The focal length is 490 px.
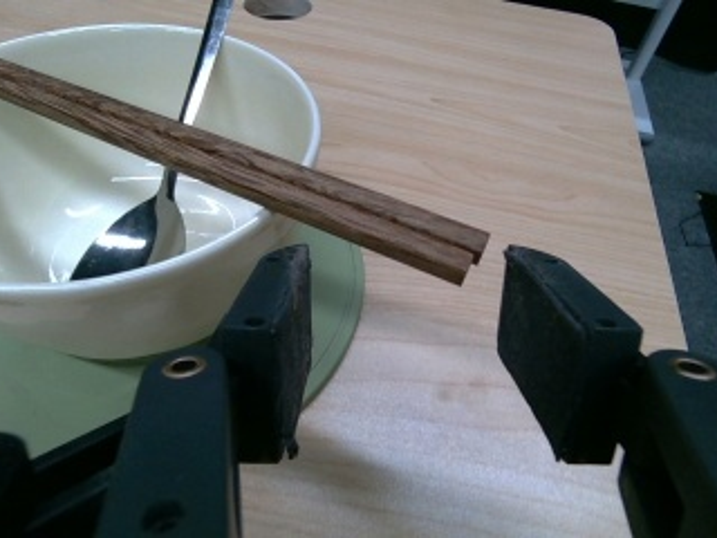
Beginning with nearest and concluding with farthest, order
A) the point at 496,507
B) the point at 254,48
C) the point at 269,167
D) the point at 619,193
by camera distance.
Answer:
the point at 269,167
the point at 496,507
the point at 254,48
the point at 619,193

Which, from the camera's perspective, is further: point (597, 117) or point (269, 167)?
point (597, 117)

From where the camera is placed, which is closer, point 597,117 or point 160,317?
point 160,317

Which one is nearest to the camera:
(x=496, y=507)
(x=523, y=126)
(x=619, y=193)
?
(x=496, y=507)

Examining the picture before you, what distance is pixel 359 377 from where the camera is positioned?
0.552 ft

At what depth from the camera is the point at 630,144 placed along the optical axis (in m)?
0.271

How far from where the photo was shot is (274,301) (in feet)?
0.256

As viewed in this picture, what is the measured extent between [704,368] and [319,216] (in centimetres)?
6.7

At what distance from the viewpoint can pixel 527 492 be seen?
14.7cm

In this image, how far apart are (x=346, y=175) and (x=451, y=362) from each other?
108mm

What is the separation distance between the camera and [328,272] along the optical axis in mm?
192

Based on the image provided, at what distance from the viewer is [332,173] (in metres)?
0.237

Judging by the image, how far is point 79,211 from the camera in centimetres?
18.7

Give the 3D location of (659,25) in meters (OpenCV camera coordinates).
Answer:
(0.907, -0.732, 1.437)

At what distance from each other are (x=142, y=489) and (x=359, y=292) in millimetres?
140

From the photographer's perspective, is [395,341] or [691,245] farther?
[691,245]

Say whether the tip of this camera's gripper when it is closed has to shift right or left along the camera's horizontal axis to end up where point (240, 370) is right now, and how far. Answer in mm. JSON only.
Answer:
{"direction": "left", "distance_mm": 28}

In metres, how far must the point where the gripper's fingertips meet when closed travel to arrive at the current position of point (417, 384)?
0.066

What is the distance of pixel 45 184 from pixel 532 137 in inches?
9.14

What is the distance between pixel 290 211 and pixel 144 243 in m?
0.081

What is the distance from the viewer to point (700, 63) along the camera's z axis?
5.738ft

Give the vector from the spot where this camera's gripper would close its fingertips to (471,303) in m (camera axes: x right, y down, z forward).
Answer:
(0.034, 0.007, 0.079)

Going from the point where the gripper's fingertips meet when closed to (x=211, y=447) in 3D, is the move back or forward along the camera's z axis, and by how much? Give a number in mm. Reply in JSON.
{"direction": "back", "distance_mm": 58}

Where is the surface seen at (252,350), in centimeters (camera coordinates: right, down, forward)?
(-1.5, 1.2, 7.1)

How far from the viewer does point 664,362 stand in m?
0.067

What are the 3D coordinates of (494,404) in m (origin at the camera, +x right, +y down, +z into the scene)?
(0.046, 0.046, 0.165)

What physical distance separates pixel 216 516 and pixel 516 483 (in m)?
0.127
